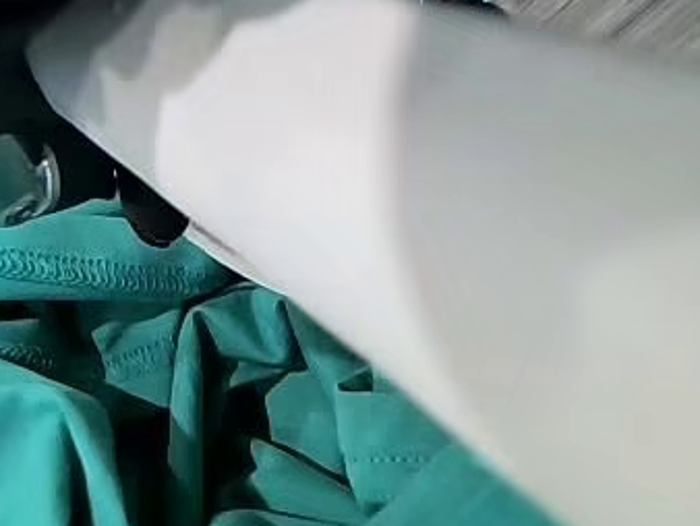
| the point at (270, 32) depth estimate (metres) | 0.063 |
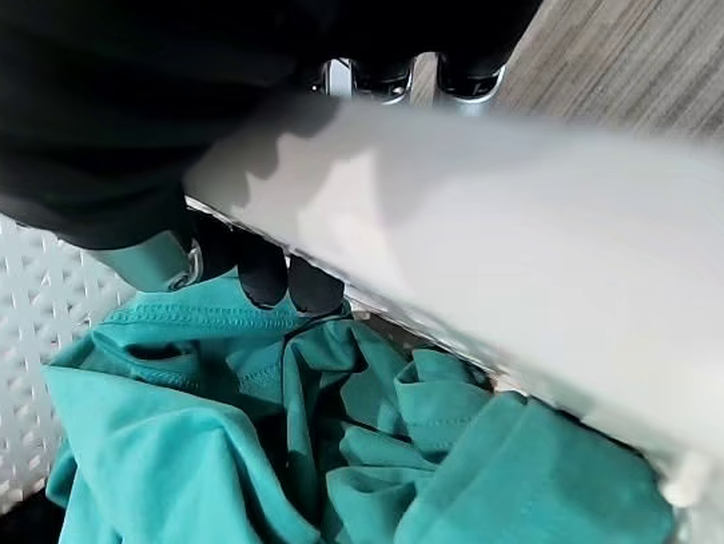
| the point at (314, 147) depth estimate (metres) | 0.070 |
